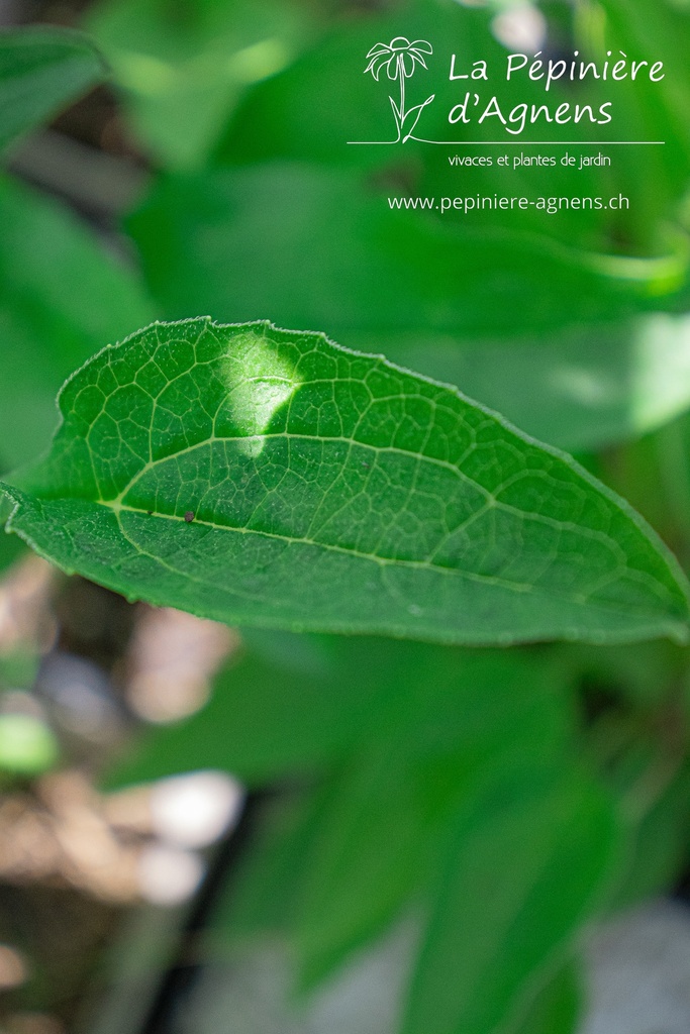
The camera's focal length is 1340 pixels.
**Question:** Estimate how far the blurred green leaf @ [422, 792] lies from point [397, 582] in the physical scene.
**Answer:** about 0.118 meters

**Question:** Estimate how far point [188, 880] lies from point [233, 234] in the physical scene.
**Answer:** about 0.146 meters

**Question:** The blurred green leaf @ [422, 792] — depth?
**Answer:** about 0.234 meters

**Question:** What distance separates point [397, 582] from the camera?
**Answer:** about 0.124 meters

